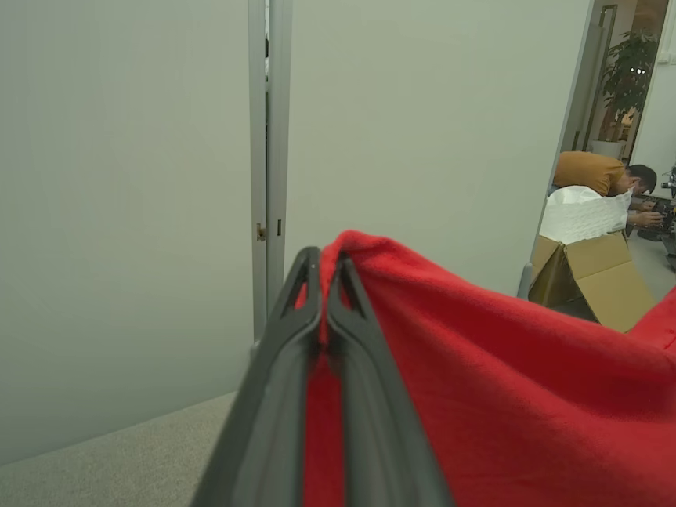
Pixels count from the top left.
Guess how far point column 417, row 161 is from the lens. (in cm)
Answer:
85.4 cm
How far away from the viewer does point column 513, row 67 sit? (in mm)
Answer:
918 mm
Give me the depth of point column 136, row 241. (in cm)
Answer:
55.4 cm
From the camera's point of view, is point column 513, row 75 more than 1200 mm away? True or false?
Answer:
false
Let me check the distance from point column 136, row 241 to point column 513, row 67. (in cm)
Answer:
90.8 cm
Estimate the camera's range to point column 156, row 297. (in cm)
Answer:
60.5 cm
